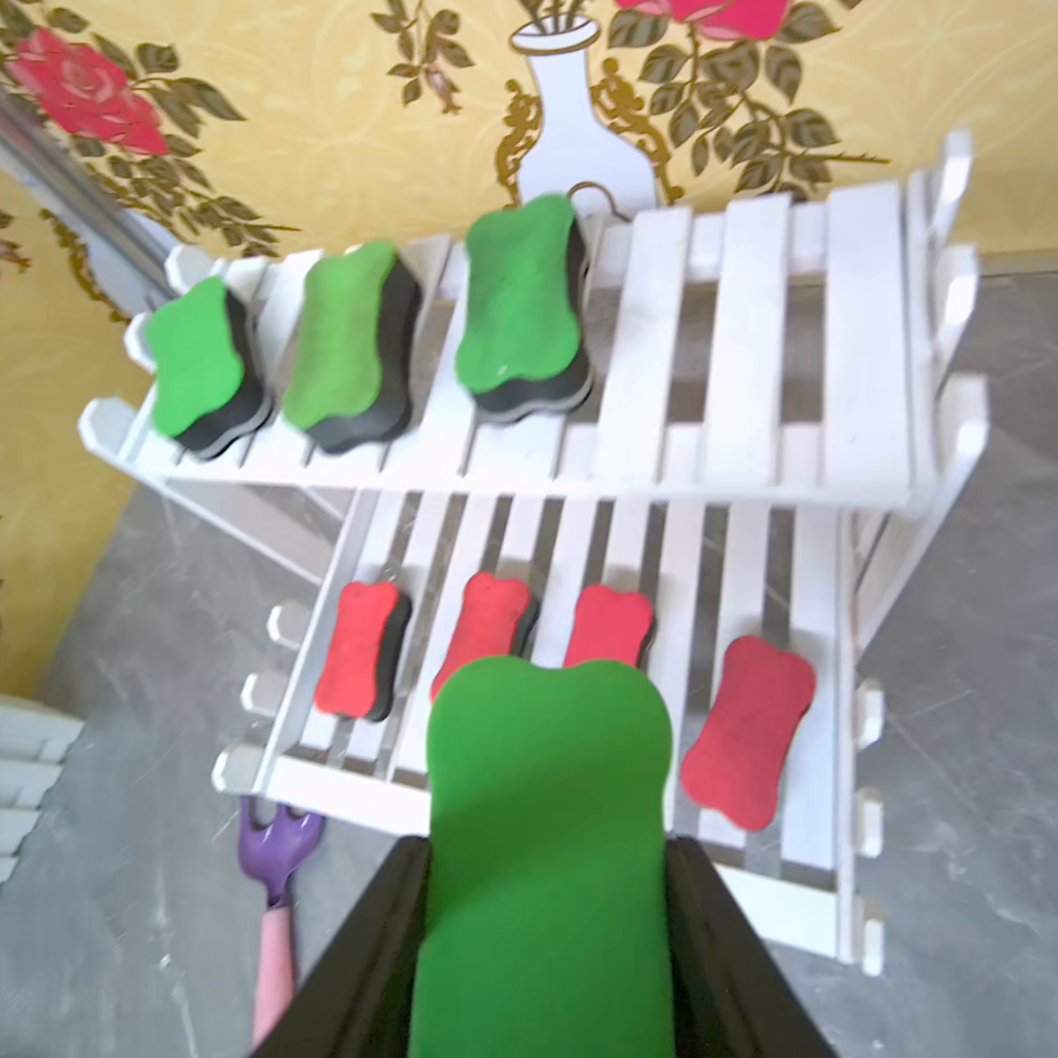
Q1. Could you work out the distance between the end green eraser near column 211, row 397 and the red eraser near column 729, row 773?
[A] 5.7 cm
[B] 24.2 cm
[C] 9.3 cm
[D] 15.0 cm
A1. [B] 24.2 cm

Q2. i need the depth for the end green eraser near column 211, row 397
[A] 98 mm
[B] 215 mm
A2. [B] 215 mm

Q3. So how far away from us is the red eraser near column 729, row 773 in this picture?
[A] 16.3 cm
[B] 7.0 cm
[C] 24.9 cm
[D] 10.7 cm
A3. [C] 24.9 cm

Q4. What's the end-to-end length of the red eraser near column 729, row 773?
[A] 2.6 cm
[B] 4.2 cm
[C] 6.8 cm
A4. [C] 6.8 cm

